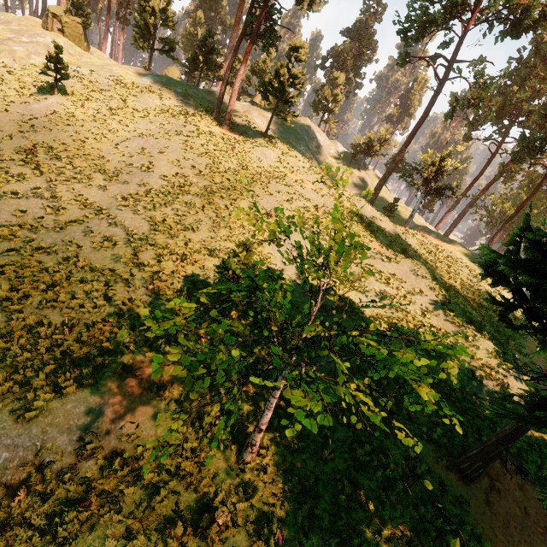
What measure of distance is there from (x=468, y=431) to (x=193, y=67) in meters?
42.6

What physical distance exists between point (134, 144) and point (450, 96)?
30.0m

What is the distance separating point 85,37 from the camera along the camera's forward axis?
115 feet

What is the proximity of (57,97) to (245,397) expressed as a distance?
2851 centimetres

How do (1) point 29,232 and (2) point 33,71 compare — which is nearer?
(1) point 29,232

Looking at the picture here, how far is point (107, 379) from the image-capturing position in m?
8.20

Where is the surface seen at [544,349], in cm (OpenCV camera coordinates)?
(736, 207, 742)

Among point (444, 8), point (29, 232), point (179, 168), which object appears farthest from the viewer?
point (444, 8)

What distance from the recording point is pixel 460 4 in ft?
85.2

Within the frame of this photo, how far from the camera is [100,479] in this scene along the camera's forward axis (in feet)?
22.3

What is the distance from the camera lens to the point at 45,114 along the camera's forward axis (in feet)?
69.2

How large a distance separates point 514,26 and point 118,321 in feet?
129

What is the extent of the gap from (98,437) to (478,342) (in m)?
16.4

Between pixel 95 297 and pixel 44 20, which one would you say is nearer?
pixel 95 297

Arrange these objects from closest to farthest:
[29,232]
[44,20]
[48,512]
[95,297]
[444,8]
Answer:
1. [48,512]
2. [95,297]
3. [29,232]
4. [444,8]
5. [44,20]

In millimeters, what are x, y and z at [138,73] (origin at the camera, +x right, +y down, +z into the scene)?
(-15950, -23748, 32406)

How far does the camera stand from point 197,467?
737 centimetres

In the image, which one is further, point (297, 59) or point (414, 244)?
point (414, 244)

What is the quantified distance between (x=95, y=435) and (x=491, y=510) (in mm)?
11583

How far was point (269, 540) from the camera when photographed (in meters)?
6.29

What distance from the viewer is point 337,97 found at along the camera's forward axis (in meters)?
49.0

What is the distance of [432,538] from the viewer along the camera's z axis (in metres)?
7.08

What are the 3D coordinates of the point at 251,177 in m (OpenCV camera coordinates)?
(-1.69, -7.44, 21.17)
